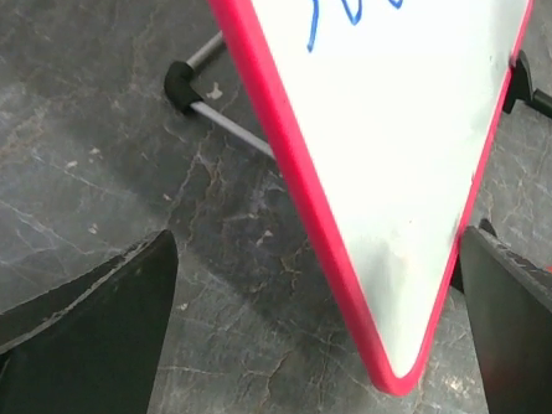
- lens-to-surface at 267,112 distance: 10.8 cm.
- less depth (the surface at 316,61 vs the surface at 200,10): The surface at 316,61.
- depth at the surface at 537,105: 34.3 cm.
